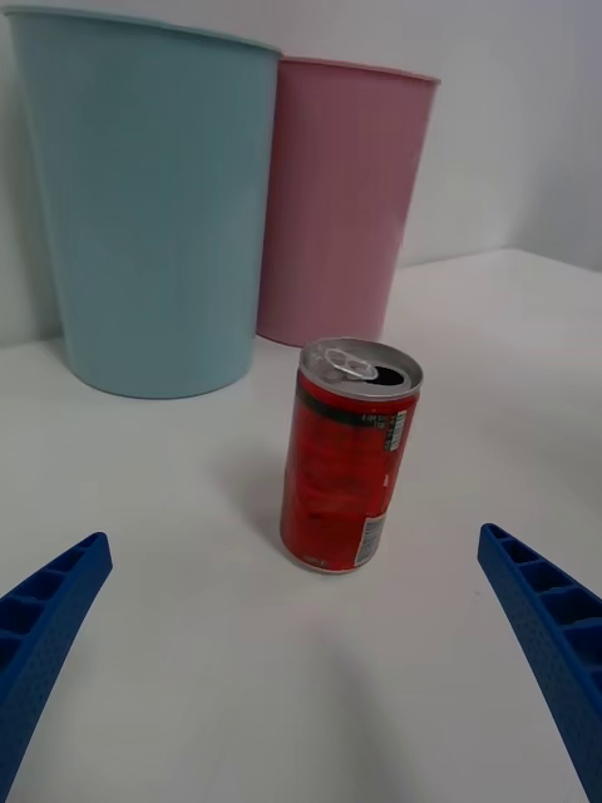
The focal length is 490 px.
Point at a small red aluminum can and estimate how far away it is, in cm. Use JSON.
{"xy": [345, 457], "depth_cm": 20.0}
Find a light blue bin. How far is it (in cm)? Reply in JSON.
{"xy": [143, 207], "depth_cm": 28.9}
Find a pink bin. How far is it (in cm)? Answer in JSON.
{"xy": [340, 200], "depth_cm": 38.6}
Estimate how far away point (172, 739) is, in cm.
16.9
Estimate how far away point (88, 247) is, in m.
0.304
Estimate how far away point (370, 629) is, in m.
0.213
